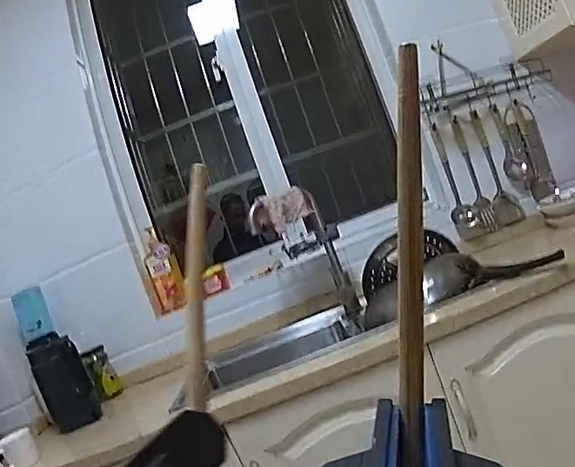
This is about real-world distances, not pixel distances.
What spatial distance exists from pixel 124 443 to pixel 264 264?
77.0 centimetres

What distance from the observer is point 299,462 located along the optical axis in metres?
0.992

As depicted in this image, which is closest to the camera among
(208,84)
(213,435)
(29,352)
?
(213,435)

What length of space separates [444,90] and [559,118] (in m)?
0.407

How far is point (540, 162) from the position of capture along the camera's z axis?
1560mm

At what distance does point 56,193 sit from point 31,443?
2.489 ft

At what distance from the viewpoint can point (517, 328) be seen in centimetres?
99.7

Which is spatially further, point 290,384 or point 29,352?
point 29,352

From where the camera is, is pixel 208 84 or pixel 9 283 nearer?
pixel 9 283

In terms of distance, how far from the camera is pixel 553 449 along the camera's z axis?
100.2 cm

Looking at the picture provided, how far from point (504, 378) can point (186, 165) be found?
3.709 feet

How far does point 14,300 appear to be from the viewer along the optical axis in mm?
1447

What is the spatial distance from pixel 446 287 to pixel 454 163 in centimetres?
58.8

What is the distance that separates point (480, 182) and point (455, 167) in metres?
0.092

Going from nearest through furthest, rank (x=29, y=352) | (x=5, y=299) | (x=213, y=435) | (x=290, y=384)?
(x=213, y=435), (x=290, y=384), (x=29, y=352), (x=5, y=299)

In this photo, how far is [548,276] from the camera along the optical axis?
0.994 metres

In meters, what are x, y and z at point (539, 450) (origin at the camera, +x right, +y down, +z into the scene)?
(0.531, 0.472, 1.001)

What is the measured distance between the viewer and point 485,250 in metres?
1.444

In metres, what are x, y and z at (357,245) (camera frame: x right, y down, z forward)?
(0.211, 0.036, 1.603)

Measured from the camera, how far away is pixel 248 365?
1.271 metres

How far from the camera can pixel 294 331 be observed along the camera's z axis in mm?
1421

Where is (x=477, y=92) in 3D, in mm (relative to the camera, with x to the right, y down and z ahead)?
(569, -448, 1557)

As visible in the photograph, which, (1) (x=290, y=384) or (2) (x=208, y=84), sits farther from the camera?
(2) (x=208, y=84)
